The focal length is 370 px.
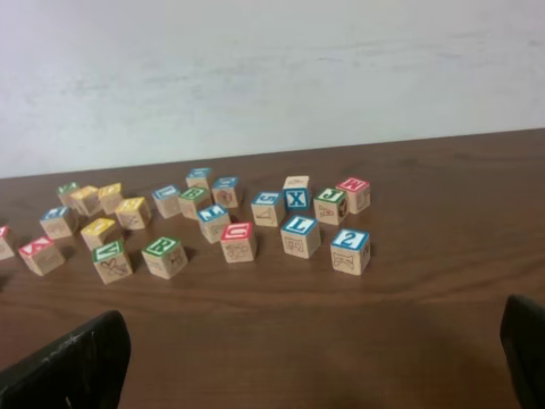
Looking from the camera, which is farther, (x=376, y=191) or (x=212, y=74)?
(x=212, y=74)

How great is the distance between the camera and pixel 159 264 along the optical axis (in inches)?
15.10

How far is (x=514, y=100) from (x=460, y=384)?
471mm

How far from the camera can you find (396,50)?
1.706 ft

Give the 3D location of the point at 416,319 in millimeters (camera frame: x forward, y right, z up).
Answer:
(289, 117, -94)

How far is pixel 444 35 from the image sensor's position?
19.69 inches

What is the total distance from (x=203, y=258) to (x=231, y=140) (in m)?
0.279

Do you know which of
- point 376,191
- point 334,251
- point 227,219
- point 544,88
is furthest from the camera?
point 544,88

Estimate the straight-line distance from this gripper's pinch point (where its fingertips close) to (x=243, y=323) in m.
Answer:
0.239

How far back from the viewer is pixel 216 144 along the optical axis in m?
0.642

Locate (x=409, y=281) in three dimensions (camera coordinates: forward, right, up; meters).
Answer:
(0.325, 0.125, -0.070)

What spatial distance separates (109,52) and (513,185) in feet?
1.994

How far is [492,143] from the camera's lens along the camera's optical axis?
0.527 meters

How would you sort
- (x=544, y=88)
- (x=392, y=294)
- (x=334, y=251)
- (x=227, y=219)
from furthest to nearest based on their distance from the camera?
1. (x=544, y=88)
2. (x=227, y=219)
3. (x=334, y=251)
4. (x=392, y=294)

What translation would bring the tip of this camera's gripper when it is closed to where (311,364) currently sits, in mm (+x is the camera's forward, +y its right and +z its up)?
(180, 22, -85)

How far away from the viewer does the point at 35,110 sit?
0.661 meters

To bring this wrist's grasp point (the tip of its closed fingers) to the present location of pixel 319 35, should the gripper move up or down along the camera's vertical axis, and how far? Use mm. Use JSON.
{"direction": "up", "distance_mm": 279}

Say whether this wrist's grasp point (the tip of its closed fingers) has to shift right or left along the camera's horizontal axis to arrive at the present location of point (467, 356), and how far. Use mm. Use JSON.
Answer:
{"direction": "right", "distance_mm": 133}

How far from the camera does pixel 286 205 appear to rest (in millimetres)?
464

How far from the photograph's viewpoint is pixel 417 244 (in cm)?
36.6

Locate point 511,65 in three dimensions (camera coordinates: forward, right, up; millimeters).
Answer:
(504, 349, 203)

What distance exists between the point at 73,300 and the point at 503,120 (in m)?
0.628

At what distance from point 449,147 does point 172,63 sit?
0.445 metres

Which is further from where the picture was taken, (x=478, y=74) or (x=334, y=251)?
(x=478, y=74)

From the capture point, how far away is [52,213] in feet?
1.655

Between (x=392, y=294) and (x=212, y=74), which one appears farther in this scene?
(x=212, y=74)

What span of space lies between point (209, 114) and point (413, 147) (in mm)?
334
